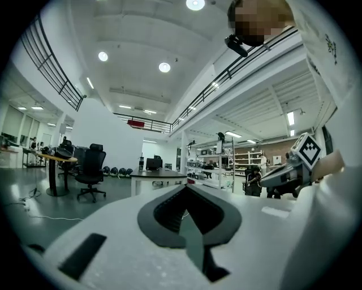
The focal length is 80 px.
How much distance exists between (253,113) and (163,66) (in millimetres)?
3942

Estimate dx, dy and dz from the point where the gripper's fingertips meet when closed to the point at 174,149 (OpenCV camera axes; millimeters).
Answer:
(-609, 385, 6516)

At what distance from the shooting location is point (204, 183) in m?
2.113

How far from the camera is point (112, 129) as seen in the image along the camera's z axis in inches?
121.84

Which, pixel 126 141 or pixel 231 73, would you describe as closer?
pixel 231 73

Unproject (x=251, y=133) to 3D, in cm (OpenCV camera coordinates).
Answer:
(356.2, -56.3, 371.4)

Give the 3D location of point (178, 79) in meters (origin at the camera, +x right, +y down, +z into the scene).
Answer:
(-0.263, -3.927, 4.503)

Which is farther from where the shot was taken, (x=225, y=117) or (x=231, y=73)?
(x=225, y=117)

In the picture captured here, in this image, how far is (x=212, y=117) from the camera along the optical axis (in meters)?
2.530

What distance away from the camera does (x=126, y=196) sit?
152.6 centimetres

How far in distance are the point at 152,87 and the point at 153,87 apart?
67mm

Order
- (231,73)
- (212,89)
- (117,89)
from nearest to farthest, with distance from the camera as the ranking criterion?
(231,73) < (212,89) < (117,89)

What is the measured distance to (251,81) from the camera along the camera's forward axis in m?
1.169

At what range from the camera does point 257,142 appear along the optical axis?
4.585 meters

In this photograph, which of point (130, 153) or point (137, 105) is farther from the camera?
point (137, 105)

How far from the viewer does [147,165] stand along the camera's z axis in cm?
161.9

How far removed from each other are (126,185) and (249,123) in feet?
16.755

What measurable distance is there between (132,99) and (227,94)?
7.164 metres

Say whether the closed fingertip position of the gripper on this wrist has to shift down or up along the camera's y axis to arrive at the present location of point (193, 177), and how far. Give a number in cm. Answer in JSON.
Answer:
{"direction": "down", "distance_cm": 106.5}

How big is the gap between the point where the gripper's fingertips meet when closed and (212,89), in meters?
3.506

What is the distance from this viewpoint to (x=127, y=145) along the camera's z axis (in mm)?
3330

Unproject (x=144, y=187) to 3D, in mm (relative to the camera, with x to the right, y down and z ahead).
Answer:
(-1178, 1364, 2373)

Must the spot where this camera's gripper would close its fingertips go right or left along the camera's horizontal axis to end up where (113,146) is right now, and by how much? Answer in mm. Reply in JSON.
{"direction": "left", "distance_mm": 2914}

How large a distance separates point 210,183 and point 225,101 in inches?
81.35

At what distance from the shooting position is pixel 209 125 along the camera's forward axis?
11.921 feet

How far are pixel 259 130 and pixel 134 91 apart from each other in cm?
831.4

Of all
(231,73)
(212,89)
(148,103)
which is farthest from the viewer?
(148,103)
